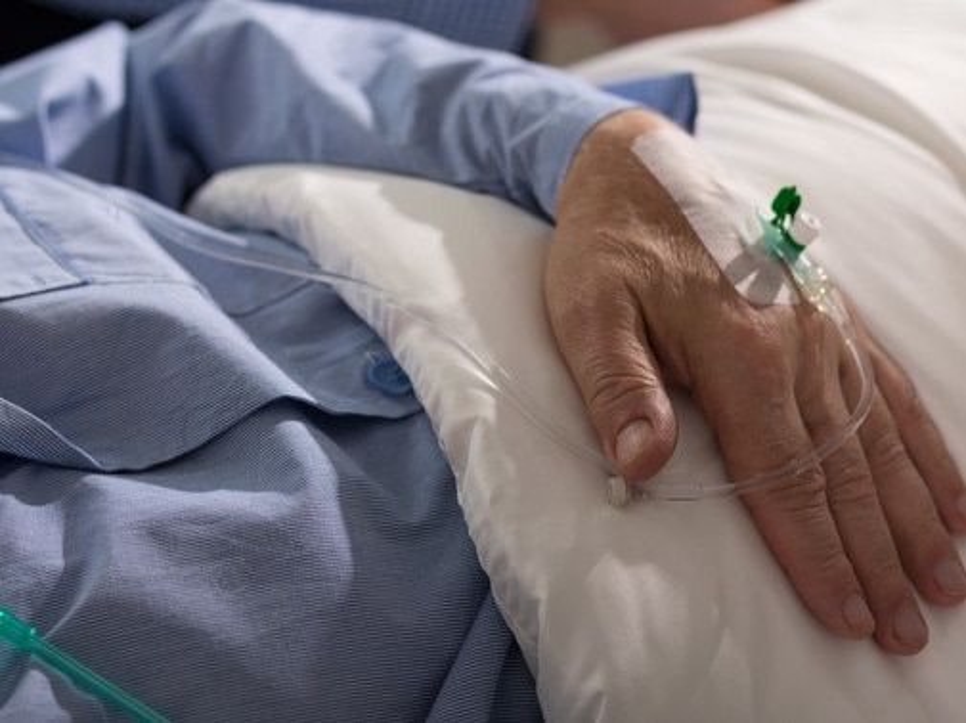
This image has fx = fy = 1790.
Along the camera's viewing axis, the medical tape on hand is fifty-two centimetres out.
